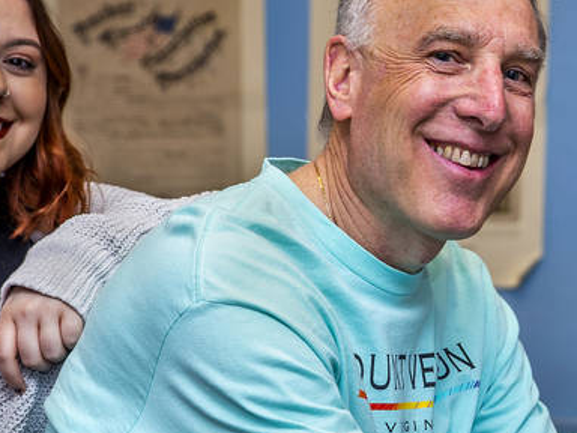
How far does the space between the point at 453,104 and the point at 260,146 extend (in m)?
1.54

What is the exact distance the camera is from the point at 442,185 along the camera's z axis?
1234 mm

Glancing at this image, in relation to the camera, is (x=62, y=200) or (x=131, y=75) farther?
(x=131, y=75)

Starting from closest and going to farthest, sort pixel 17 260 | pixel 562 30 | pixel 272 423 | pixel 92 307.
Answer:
pixel 272 423 → pixel 92 307 → pixel 17 260 → pixel 562 30

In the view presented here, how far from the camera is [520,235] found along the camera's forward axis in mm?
2655

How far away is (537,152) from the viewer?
104 inches

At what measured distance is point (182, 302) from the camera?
3.77 feet

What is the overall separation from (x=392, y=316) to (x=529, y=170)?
1.44 meters

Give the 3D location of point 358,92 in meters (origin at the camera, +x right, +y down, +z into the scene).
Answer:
(0.07, -0.12, 1.30)

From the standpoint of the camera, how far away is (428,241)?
1.27 metres

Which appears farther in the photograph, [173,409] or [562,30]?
[562,30]

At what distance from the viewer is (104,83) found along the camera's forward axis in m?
2.79

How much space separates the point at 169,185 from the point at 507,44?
160 centimetres

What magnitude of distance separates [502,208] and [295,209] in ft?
4.69

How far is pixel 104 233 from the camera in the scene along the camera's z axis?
5.08ft

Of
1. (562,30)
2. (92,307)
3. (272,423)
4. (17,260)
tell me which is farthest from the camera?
(562,30)

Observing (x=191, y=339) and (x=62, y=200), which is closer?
(x=191, y=339)

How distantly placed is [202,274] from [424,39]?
30 centimetres

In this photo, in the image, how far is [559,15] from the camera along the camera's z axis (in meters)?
2.61

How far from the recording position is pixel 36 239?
1.69 meters

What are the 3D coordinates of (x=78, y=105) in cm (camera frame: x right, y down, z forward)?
(-41, -22, 282)

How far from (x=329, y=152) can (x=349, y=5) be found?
141 mm

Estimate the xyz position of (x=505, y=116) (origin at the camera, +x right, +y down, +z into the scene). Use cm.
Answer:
(20, -9, 124)
